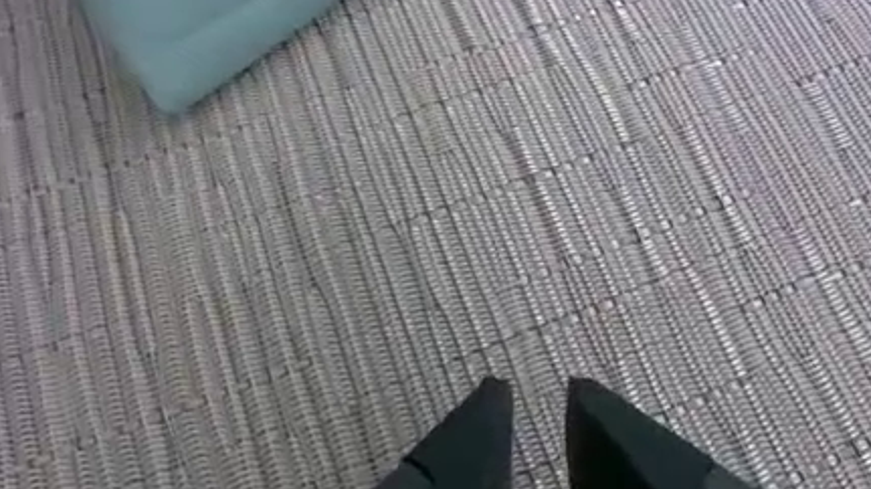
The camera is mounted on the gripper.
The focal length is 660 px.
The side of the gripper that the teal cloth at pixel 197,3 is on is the left.
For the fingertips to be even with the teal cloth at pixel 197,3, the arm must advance 4.9 centimeters.
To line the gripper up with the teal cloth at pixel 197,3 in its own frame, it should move 7.1 centimeters left and 6.7 centimeters up.
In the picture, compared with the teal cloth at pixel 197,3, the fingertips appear lower.
